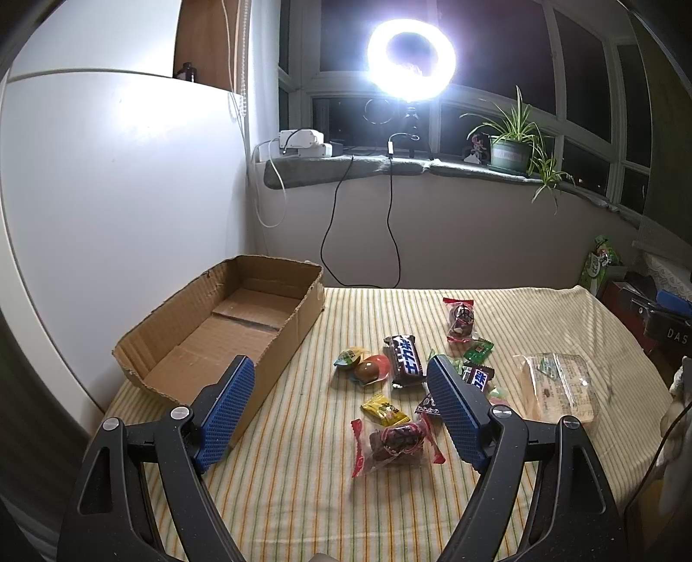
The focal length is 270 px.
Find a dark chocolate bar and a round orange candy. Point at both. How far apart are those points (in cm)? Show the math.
Dark chocolate bar: at (405, 361), depth ≈ 27.1 cm
Round orange candy: at (370, 370), depth ≈ 27.0 cm
Gap in the image plane ≈ 3.8 cm
Depth gap = 27.1 - 27.0 = 0.1 cm
Total distance = √(gap in the image plane² + depth gap²) = √(3.8² + 0.1²) = 3.8 cm
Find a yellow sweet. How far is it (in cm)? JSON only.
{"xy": [385, 411], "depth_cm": 22.9}
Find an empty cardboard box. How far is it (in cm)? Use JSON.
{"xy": [225, 333], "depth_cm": 32.8}
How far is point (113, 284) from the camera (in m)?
0.247
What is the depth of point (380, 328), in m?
0.349
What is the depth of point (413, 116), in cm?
65.7
